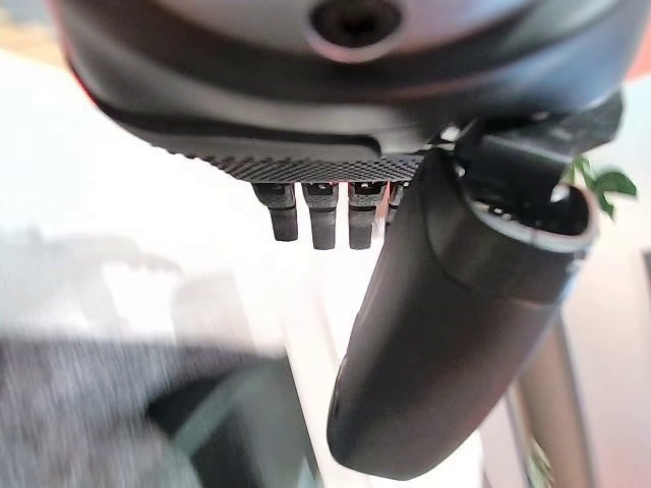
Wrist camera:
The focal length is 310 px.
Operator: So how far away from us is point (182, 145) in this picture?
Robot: 6.1 cm
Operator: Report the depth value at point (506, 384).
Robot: 6.5 cm
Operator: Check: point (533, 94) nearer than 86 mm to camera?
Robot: Yes
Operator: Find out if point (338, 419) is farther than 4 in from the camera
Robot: No
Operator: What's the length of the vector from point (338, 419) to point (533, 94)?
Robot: 8.6 cm
